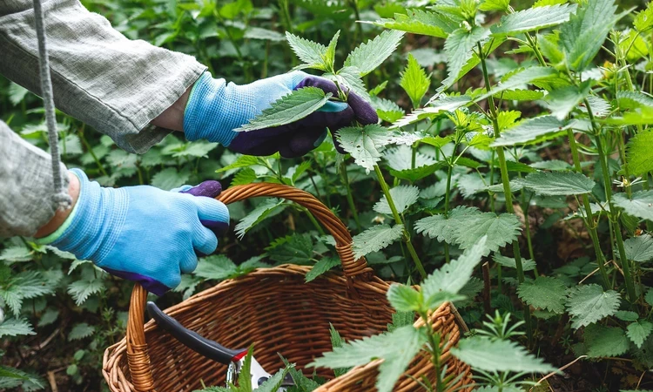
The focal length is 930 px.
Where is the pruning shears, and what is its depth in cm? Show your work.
Pixel: (215, 351)
Endpoints: (147, 311), (285, 391)
Apparent span = √((285 - 147)² + (391 - 311)²) = 160 px
Real span ≈ 17.1 cm
Distance = focal length × real span / apparent span = 930 × 17.1 / 160 = 99.4 cm
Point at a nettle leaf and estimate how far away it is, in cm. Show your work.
Pixel: (471, 227)
Endpoints: (415, 226), (520, 229)
Apparent span = √((520 - 415)² + (229 - 226)²) = 105 px
Real span ≈ 10.2 cm
Distance = focal length × real span / apparent span = 930 × 10.2 / 105 = 90.3 cm
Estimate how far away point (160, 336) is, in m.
1.042
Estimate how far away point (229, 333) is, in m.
1.099
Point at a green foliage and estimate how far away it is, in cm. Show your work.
Pixel: (288, 109)
Endpoints: (237, 131), (330, 93)
Apparent span = √((330 - 237)² + (131 - 93)²) = 100 px
Real span ≈ 9.6 cm
Distance = focal length × real span / apparent span = 930 × 9.6 / 100 = 89.3 cm
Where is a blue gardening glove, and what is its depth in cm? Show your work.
Pixel: (259, 97)
Endpoints: (184, 114), (377, 116)
Apparent span = √((377 - 184)² + (116 - 114)²) = 193 px
Real span ≈ 20.8 cm
Distance = focal length × real span / apparent span = 930 × 20.8 / 193 = 100.2 cm
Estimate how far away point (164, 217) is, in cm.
91.2
